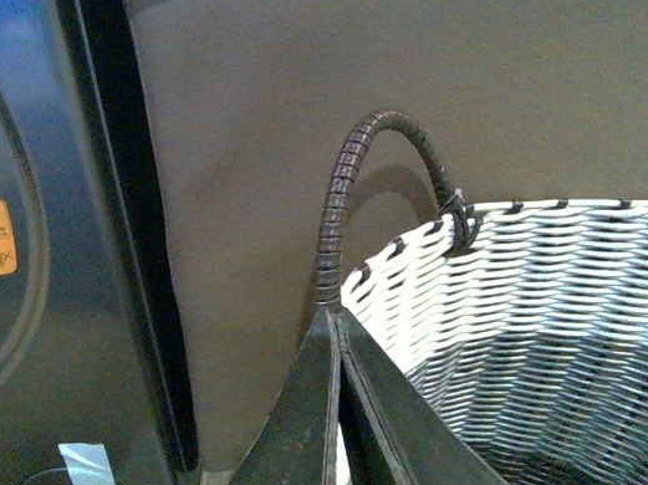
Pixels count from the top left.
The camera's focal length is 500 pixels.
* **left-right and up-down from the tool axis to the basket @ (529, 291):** 6.5 in to the right; 6.0 in down
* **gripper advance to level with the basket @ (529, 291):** 7.6 in
